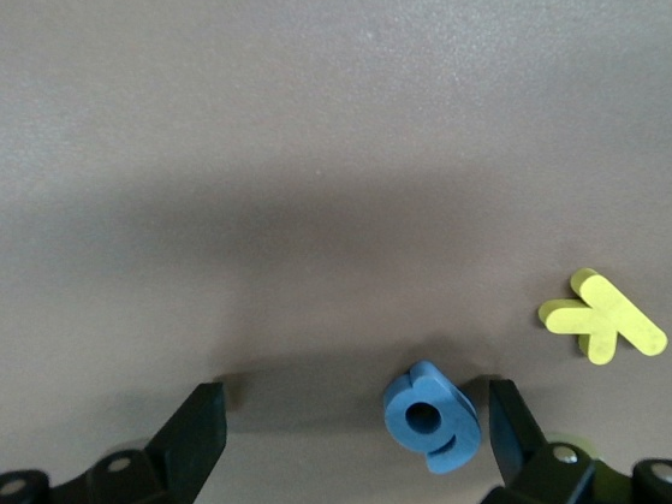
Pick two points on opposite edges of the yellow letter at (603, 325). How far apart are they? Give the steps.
True size ≈ 2.1 cm
Edge pixels: (581, 350), (628, 299)
Size in pixels = √((628 − 581)² + (350 − 299)²) = 69 px
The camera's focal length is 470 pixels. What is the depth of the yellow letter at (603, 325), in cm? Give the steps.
Distance from the camera = focal length × true size ÷ size in pixels = 470 × 2.1 ÷ 69 = 14.3 cm
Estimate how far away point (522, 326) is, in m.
0.141
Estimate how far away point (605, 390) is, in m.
0.146
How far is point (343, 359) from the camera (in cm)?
14.3
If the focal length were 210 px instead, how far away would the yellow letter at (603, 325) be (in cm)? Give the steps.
Distance from the camera = focal length × true size ÷ size in pixels = 210 × 2.1 ÷ 69 = 6.4 cm
